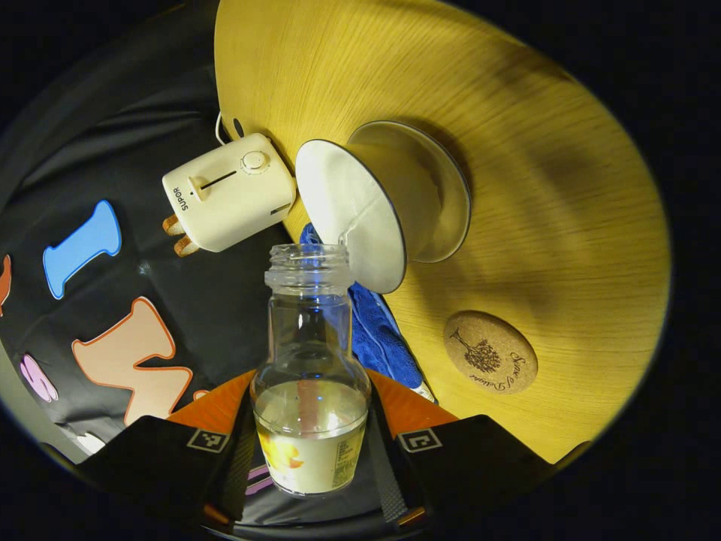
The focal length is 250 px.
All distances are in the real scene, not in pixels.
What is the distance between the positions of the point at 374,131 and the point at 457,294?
0.135 m

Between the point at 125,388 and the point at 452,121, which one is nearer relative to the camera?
the point at 452,121

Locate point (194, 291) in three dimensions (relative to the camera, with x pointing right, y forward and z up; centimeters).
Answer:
(-31.0, 37.1, -4.4)

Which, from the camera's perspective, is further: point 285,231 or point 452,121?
point 285,231

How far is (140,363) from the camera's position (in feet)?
0.956

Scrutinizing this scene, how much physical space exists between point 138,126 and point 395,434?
618 millimetres

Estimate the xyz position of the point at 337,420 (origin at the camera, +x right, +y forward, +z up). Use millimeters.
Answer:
(-6, 81, -70)

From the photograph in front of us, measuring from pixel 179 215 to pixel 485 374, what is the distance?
0.355m

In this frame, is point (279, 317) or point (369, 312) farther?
point (369, 312)

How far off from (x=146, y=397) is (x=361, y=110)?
626 millimetres

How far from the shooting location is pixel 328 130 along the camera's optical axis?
0.167 m

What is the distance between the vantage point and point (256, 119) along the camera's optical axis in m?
0.259

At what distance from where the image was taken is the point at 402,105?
0.105 m

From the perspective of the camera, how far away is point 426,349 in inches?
10.00

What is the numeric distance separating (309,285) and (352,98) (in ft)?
0.472

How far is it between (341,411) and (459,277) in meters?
0.122

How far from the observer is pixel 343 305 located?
0.097 meters

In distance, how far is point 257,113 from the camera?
244mm

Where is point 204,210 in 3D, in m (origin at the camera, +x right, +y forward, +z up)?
(-0.171, 0.220, 0.079)

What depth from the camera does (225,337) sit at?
15.16 inches

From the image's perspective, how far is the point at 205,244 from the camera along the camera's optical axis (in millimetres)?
250
